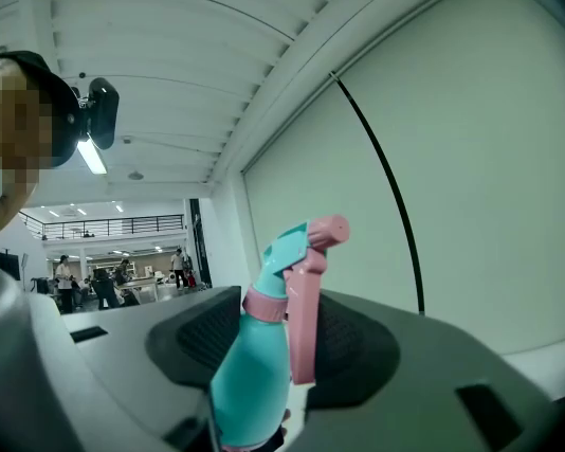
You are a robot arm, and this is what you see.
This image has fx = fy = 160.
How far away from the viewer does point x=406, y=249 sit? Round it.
Roughly 3 feet
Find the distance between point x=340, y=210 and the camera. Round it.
Roughly 4 feet
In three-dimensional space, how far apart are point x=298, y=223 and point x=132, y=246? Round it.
Roughly 23 feet
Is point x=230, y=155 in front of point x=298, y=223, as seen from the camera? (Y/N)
N
